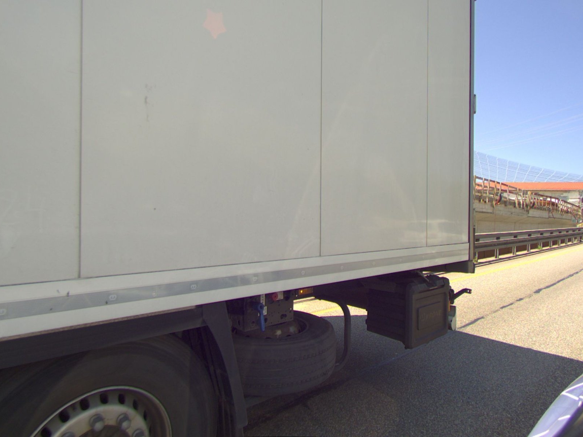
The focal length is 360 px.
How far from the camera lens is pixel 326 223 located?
6.91ft

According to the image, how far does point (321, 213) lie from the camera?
5.88ft

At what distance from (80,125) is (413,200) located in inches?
88.6

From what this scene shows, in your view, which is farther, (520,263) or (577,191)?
(577,191)

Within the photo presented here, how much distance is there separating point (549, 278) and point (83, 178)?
35.3 ft

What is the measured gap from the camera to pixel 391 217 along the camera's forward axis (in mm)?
2526

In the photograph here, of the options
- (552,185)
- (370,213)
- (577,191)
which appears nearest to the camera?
(370,213)

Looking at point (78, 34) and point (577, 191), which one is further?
point (577, 191)

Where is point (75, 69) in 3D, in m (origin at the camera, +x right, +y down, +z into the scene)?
(-0.76, -0.50, 1.25)

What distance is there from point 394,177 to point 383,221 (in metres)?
0.32

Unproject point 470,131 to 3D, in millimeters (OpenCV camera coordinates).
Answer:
(1661, -777, 3372)

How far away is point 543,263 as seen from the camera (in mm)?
11920

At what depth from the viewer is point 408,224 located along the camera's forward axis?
2671 millimetres

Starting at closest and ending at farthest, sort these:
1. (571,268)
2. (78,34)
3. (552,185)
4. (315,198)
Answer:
1. (78,34)
2. (315,198)
3. (571,268)
4. (552,185)

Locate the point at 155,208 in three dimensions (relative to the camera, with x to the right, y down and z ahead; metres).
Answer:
(-0.55, -0.04, 1.46)

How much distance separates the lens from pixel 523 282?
334 inches

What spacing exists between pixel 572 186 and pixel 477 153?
3487 inches

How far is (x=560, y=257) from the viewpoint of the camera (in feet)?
45.6

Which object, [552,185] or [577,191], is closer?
[577,191]

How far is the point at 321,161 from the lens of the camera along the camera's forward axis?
5.87ft

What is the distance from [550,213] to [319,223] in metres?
47.6

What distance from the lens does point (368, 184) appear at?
2.37 metres

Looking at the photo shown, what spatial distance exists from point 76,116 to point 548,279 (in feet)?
34.5
